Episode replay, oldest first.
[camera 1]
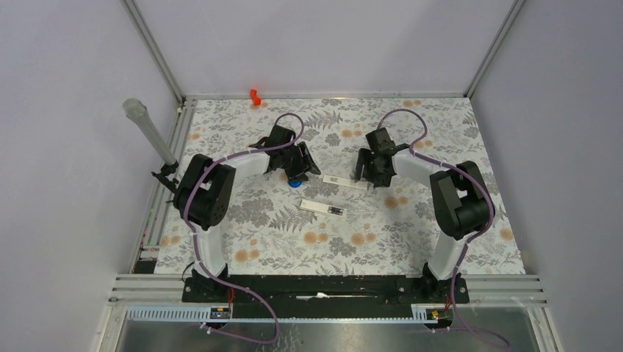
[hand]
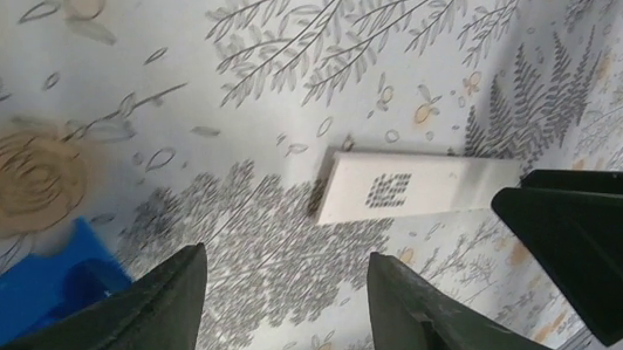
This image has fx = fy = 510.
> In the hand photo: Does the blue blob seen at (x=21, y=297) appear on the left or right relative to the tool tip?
From what I can see, left.
